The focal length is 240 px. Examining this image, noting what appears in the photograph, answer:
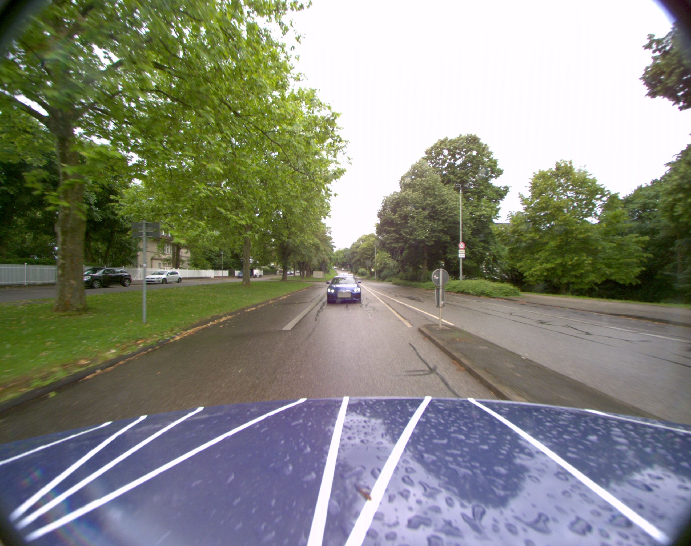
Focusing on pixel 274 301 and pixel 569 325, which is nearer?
pixel 569 325

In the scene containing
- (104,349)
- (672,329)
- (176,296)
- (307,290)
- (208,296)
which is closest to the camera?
(104,349)

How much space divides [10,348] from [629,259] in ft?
101

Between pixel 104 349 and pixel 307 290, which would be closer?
pixel 104 349

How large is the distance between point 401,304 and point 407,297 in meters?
4.38

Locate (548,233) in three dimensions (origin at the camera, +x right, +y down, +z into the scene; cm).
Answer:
(1651, -348, 1985)

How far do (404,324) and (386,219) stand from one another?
62.5ft

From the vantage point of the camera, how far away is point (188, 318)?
8595 mm

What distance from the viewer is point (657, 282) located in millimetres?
19463

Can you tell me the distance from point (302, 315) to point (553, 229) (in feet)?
71.7

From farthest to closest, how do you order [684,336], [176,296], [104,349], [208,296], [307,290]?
[307,290] → [208,296] → [176,296] → [684,336] → [104,349]

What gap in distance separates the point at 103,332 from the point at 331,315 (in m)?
6.65

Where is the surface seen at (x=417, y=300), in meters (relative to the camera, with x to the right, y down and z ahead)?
(4.27, 1.51, 14.72)

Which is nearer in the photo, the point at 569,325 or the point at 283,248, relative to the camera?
the point at 569,325

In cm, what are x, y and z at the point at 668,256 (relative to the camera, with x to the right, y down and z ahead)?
(2551, -155, 1924)

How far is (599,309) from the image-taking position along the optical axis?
11.1m

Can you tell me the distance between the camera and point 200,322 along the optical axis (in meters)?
8.19

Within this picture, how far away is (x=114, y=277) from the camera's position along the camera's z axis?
1899 cm

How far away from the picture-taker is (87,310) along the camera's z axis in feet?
25.3

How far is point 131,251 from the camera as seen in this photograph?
2838 cm

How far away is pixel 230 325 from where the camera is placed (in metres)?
8.56

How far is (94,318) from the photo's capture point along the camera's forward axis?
727 cm

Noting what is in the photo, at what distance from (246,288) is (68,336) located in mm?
14355
